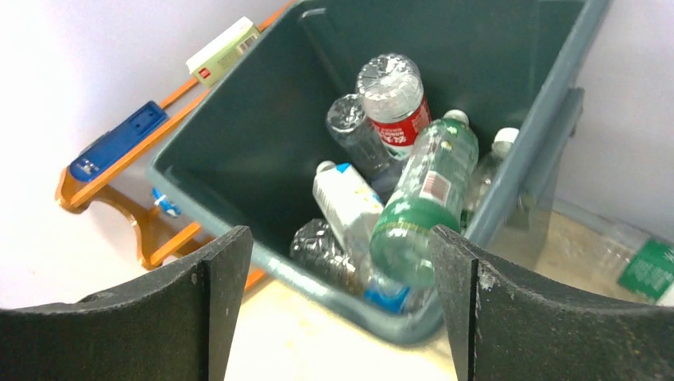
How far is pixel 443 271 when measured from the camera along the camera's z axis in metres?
0.130

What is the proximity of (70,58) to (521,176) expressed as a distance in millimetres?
592

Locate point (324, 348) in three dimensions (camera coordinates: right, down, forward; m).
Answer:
(-0.028, 0.231, 0.517)

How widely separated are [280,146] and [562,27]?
0.987ft

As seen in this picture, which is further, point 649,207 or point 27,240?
point 27,240

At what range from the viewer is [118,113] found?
538 mm

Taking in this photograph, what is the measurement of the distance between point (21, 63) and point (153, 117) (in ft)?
0.550

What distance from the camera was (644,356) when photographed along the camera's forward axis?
47mm

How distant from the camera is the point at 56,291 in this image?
60.4 cm

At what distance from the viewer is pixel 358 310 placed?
6.30 inches

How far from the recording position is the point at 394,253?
0.822ft

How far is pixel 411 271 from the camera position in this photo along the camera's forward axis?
9.96 inches

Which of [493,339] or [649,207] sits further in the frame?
[649,207]

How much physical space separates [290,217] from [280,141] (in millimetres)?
104

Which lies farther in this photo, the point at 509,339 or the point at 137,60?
the point at 137,60

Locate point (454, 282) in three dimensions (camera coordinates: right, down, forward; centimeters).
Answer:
(3.8, 3.0, 11.7)

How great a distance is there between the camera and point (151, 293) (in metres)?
0.076

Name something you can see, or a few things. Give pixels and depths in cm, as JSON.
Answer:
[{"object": "bin", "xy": [238, 143], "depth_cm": 38.2}]
